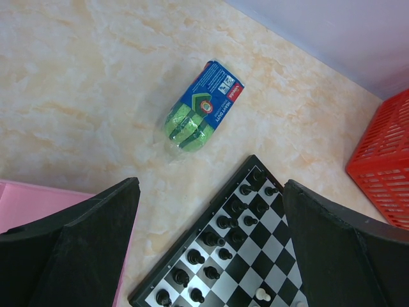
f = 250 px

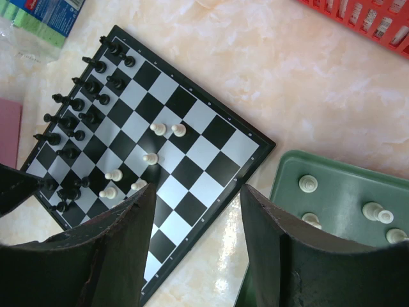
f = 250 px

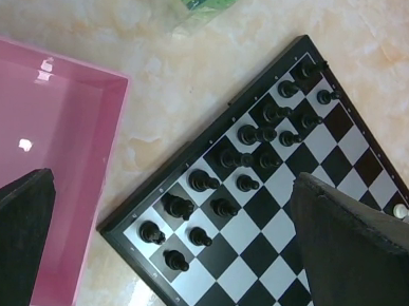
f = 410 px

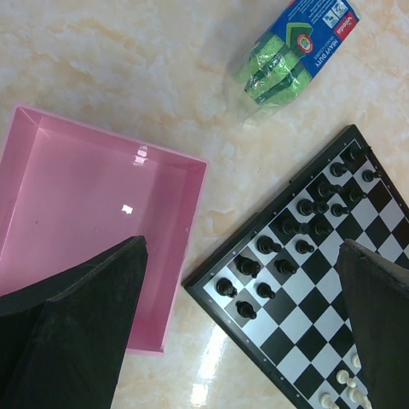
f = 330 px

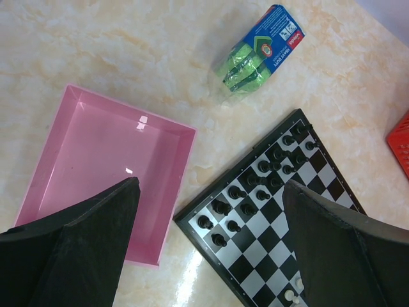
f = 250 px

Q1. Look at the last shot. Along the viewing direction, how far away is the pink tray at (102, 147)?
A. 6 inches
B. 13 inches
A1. B.

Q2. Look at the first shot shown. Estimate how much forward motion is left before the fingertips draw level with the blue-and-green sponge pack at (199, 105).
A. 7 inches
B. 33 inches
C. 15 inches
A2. A.

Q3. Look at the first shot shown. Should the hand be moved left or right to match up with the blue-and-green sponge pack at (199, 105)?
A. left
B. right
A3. A.

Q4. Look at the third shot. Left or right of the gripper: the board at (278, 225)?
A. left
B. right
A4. B.

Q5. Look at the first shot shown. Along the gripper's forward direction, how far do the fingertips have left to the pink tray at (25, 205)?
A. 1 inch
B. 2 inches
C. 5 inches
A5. B.

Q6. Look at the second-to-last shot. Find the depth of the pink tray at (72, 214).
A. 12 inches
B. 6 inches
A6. A.

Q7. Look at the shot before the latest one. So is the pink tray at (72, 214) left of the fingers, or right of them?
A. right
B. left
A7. B.

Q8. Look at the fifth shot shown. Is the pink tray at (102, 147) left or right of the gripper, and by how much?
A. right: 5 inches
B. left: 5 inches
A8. B.

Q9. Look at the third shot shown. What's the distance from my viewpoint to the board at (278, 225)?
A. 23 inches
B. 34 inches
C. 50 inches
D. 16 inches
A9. D.

